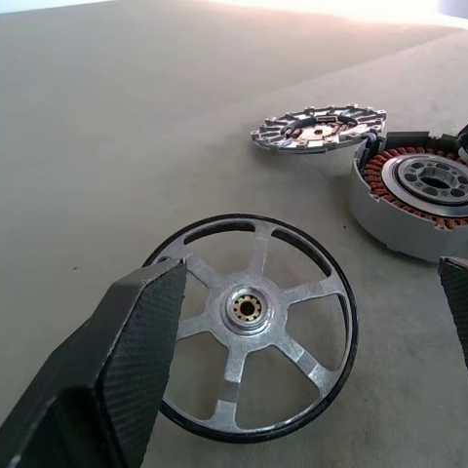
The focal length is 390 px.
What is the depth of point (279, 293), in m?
0.133
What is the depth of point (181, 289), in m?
0.100
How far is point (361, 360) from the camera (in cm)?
14.4
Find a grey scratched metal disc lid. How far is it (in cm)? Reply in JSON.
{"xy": [313, 129], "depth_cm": 26.2}
